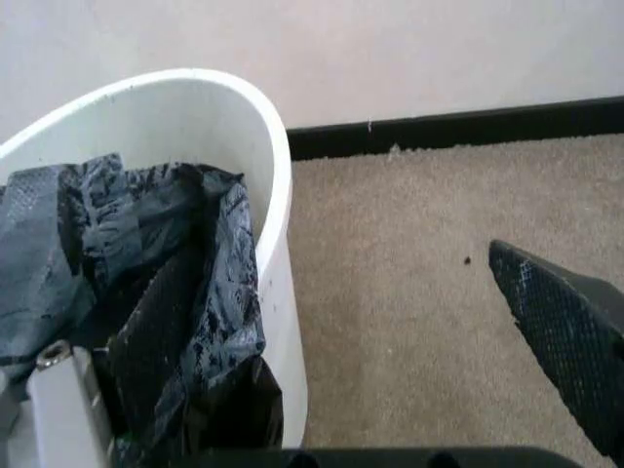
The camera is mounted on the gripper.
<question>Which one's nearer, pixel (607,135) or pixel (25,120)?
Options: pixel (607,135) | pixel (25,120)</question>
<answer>pixel (607,135)</answer>
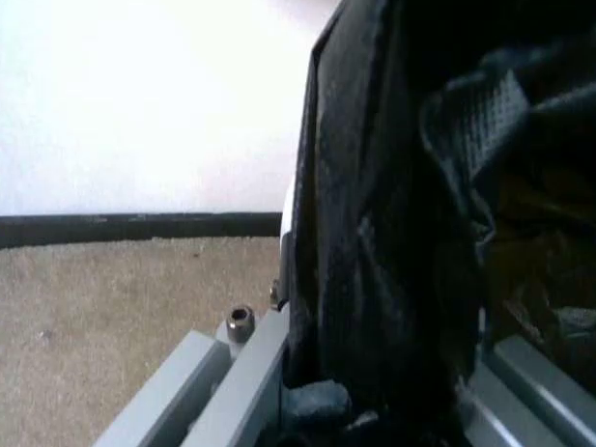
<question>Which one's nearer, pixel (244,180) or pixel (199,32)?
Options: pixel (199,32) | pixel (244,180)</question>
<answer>pixel (199,32)</answer>
